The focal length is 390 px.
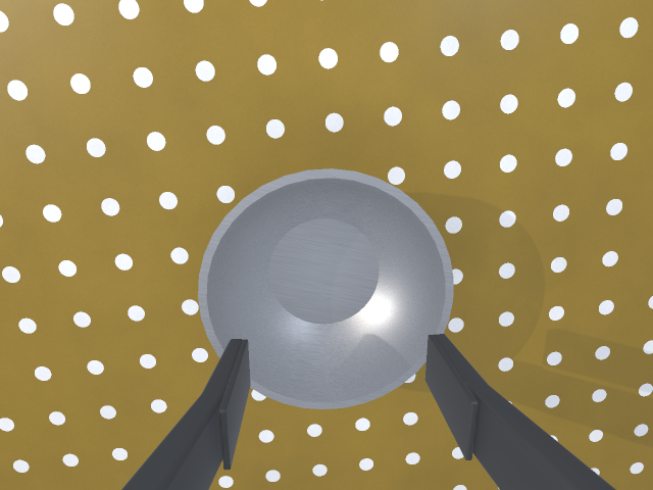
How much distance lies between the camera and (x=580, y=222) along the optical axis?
0.171m

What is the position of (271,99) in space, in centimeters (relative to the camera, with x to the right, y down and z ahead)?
(-2.1, -5.7, 15.3)

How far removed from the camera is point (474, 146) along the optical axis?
16.1 cm

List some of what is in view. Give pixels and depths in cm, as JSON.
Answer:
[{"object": "bowl", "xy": [327, 287], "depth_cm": 16.9}]

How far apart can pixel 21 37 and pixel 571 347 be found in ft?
0.868

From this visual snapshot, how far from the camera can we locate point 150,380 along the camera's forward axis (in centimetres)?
18.0

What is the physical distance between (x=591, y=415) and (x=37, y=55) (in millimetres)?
292

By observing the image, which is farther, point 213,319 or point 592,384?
point 592,384

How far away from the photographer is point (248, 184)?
16.0cm

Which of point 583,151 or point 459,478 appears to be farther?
point 459,478

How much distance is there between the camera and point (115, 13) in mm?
143

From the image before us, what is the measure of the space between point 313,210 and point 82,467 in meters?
0.169

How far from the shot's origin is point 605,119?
0.161m

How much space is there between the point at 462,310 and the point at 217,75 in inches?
5.67

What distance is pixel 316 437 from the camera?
19.2 cm

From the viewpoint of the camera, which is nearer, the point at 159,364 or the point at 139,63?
the point at 139,63

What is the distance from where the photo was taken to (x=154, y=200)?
160 mm

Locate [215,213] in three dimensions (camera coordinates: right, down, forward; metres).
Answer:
(-0.046, -0.013, 0.163)
